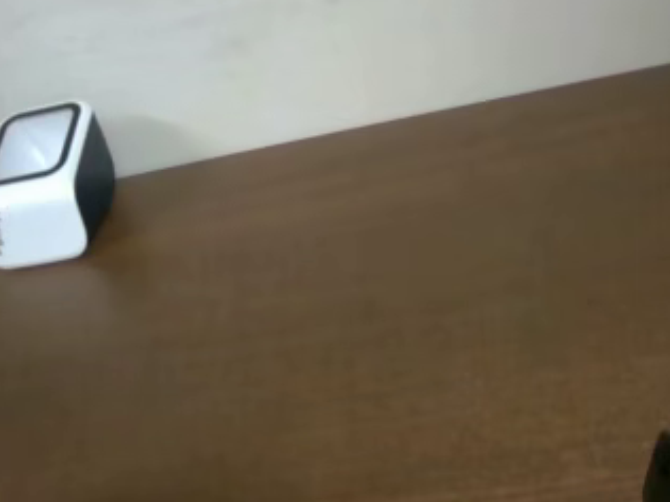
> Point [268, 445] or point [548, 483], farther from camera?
Point [268, 445]
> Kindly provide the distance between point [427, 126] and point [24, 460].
About 39.8 centimeters
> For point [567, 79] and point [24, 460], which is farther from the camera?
Point [567, 79]
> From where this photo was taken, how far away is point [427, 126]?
About 58.8 centimeters
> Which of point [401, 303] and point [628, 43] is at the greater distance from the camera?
Point [628, 43]
